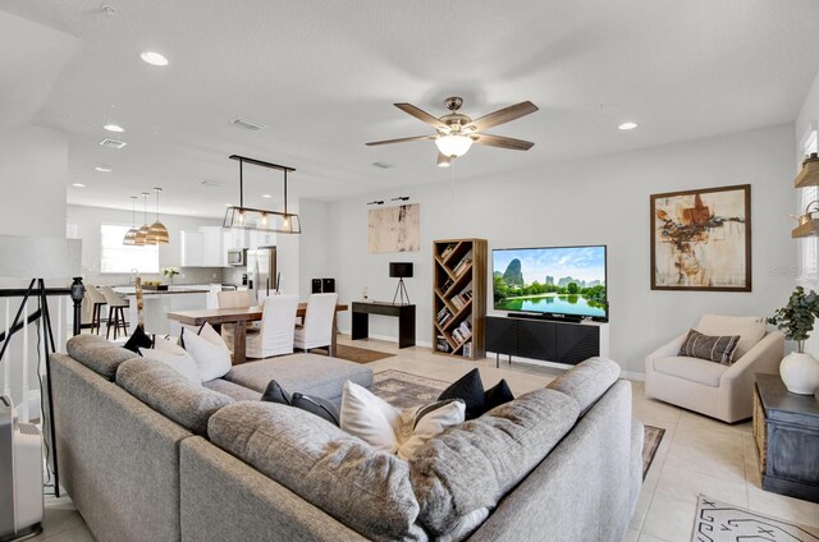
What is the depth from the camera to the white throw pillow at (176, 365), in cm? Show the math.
Edges: (140, 350), (202, 381)
True size across the line of sight ≈ 40.7 cm
Size in pixels = √((202 − 140)² + (381 − 350)²) = 69 px
Focal length ≈ 430 px
Distance from the camera = focal length × true size / size in pixels = 430 × 40.7 / 69 = 253.6 cm
